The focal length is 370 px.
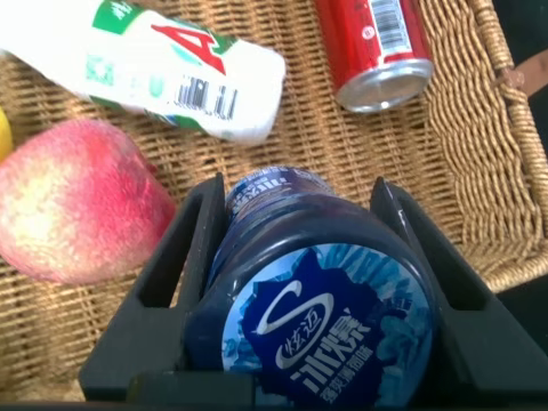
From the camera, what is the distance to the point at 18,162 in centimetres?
13.4

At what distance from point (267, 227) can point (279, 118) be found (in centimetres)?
15.7

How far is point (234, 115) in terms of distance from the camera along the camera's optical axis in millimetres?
177

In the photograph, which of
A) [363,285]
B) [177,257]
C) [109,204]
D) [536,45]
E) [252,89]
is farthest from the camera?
[536,45]

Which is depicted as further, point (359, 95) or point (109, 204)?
point (359, 95)

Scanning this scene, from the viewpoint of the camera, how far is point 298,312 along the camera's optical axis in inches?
3.10

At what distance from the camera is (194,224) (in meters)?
0.12

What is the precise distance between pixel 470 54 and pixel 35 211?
23.3 centimetres

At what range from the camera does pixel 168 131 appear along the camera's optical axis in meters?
0.21

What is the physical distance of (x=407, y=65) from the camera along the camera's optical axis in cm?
19.3

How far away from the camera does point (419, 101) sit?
25.3cm

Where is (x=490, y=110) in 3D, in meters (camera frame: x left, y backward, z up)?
(-0.122, -0.210, 0.054)

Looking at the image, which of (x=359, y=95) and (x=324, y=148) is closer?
(x=359, y=95)

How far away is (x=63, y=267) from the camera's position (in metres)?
0.14

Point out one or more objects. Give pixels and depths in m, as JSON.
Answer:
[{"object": "dark blue drink bottle", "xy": [299, 308], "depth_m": 0.078}]

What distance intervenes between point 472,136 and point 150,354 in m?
0.22

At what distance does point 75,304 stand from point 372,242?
0.553 feet

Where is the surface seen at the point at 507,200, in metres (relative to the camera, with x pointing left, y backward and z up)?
(-0.132, -0.210, 0.003)
